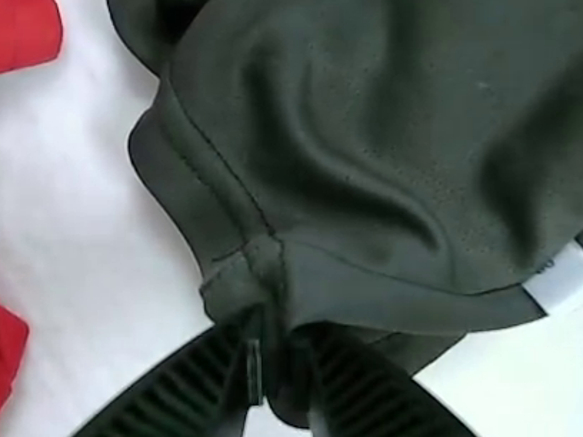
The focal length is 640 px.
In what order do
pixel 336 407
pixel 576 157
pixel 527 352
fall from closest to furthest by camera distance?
1. pixel 336 407
2. pixel 576 157
3. pixel 527 352

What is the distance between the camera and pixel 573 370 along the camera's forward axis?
0.176 metres

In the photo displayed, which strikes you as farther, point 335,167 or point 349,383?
point 335,167

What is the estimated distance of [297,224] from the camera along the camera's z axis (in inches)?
6.05

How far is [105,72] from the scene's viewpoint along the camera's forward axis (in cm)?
17.1

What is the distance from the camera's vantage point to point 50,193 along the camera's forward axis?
0.598ft

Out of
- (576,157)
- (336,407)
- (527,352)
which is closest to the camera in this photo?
(336,407)

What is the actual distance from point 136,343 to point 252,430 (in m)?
0.043

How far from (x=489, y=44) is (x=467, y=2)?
0.011 meters

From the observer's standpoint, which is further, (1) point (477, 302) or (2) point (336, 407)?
(1) point (477, 302)

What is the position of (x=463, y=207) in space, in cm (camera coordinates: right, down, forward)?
(4.2, -0.3, 15.7)

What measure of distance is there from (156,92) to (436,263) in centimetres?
8.5

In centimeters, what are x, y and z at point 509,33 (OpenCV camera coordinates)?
(5.1, -4.3, 15.0)

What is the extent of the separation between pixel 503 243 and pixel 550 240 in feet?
0.036

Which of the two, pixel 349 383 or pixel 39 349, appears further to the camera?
pixel 39 349

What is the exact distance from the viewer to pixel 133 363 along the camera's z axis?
19.4 centimetres

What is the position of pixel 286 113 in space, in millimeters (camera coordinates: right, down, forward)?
(-1, -24, 151)

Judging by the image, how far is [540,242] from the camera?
15.5 centimetres

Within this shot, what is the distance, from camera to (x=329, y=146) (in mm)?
152

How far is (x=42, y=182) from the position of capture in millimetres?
182

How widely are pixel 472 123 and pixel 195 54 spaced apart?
0.068 metres

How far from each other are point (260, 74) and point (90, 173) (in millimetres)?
60

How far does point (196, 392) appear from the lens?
102mm
